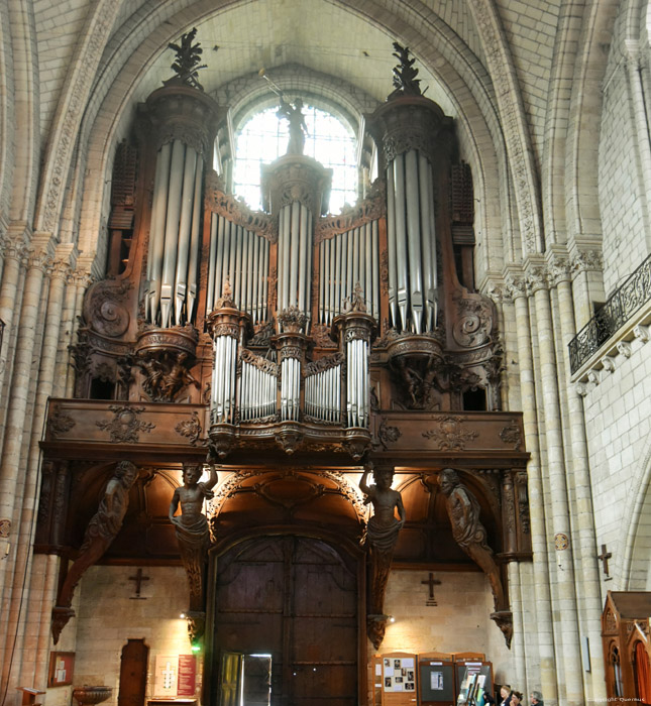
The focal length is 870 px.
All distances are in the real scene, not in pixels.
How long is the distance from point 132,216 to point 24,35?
13.6 ft

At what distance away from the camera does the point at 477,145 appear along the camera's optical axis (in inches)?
726

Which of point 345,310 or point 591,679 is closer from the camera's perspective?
point 591,679

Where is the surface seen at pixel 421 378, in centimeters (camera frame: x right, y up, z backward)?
(183, -49, -1655)

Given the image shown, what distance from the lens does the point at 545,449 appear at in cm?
1509

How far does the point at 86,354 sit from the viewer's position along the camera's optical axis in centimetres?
1603

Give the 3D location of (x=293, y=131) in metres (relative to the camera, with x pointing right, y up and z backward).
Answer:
(-0.70, 4.82, -18.83)

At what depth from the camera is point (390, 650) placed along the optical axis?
16.9 meters

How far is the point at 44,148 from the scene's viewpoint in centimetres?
1639

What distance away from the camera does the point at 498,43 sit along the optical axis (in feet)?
56.4

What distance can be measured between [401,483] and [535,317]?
396 cm

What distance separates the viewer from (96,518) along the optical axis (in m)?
14.6

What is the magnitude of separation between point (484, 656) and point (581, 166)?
31.2ft

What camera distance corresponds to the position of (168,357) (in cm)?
1638

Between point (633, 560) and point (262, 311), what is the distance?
841 centimetres

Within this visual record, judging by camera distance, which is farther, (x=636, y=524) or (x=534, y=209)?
(x=534, y=209)

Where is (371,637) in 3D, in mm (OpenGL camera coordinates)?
(907, -5572, -16906)

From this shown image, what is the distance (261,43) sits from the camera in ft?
70.9

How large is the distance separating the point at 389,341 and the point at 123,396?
5.20 metres

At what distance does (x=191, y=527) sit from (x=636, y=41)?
36.4 feet

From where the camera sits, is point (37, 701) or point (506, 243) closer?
point (37, 701)
